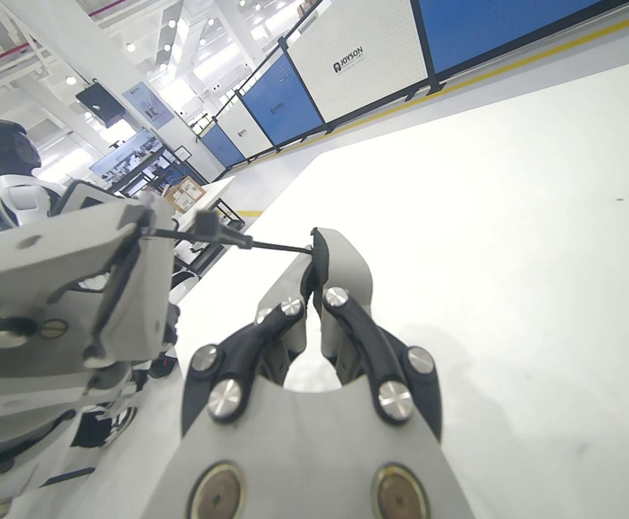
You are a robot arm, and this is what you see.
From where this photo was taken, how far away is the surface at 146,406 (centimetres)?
143.4
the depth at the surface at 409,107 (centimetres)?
200.2
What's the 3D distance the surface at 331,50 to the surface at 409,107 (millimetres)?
974
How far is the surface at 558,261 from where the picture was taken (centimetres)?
16.8
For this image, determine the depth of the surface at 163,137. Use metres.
4.185
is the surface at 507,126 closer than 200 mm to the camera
nope
